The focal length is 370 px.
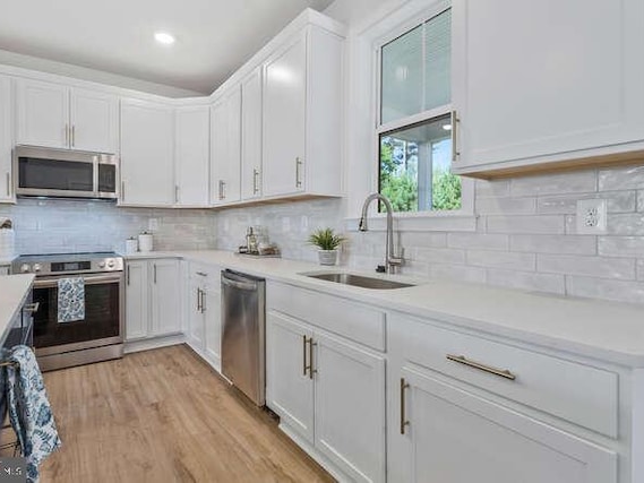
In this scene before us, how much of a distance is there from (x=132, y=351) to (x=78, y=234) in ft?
4.17

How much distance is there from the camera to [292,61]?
2.47m

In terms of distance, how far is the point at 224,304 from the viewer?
2590mm

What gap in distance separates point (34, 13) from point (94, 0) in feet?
1.81

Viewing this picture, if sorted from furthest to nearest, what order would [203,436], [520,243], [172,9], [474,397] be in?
1. [172,9]
2. [203,436]
3. [520,243]
4. [474,397]

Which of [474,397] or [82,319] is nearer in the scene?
[474,397]

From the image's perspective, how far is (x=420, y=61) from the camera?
7.15 feet

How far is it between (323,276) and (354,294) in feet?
2.39

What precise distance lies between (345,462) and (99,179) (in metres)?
3.16

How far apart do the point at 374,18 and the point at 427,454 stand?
230 centimetres

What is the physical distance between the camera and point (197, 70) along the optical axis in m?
3.70

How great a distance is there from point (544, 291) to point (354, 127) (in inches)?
58.0

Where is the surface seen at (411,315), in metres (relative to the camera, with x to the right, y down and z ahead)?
(0.30, 0.25, 1.28)

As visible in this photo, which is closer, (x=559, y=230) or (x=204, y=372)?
(x=559, y=230)

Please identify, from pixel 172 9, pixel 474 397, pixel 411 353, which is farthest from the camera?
pixel 172 9

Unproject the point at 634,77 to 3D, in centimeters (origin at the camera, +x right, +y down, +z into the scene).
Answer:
(85, -45, 105)

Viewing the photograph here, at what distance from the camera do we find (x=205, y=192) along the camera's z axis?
12.8 feet

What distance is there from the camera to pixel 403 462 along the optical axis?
4.32 ft

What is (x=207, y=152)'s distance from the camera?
12.7ft

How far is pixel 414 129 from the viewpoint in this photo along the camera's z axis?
7.25 ft

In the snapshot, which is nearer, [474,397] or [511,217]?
[474,397]

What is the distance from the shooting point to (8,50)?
10.6 feet

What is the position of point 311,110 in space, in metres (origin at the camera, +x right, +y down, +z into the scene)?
(-0.07, -0.84, 2.38)
